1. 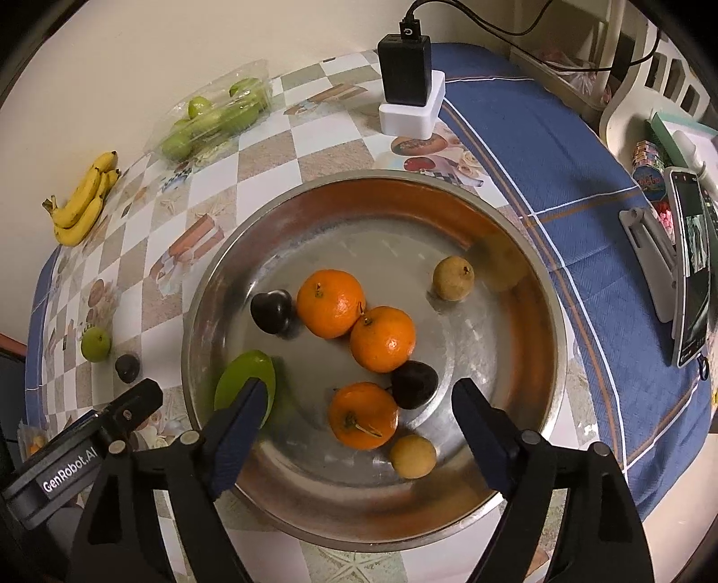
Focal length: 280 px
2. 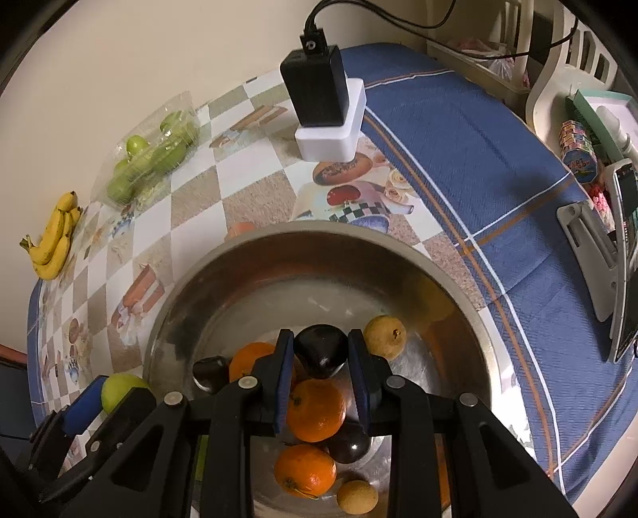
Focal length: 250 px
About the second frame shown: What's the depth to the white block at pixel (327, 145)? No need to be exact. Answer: 18 centimetres.
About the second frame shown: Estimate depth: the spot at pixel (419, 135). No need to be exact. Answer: 19 centimetres.
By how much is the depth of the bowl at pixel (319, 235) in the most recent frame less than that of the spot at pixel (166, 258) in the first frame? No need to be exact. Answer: 8 centimetres.
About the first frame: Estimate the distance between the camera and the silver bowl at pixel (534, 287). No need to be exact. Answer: 13 centimetres.
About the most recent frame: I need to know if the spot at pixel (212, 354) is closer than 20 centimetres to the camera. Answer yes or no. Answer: Yes.
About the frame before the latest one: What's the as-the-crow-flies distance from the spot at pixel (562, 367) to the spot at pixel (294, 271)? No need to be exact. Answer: 18 centimetres.
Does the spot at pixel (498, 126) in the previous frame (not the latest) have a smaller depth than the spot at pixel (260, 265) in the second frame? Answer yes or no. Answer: No.
